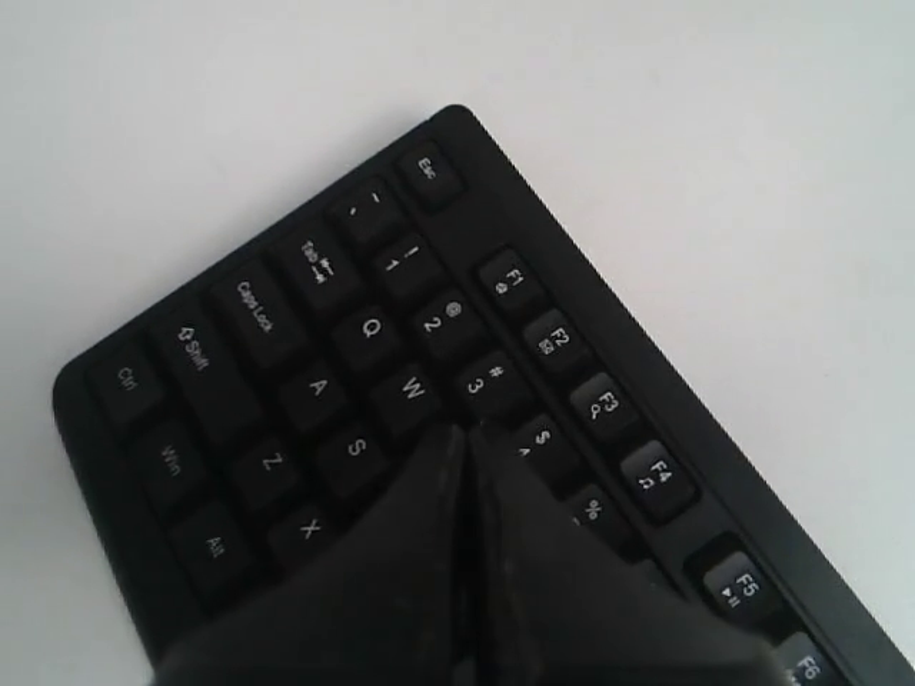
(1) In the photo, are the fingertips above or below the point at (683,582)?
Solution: above
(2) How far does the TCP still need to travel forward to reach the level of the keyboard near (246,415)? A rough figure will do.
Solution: about 56 millimetres
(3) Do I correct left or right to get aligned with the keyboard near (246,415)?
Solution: left
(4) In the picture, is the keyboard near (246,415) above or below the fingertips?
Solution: above
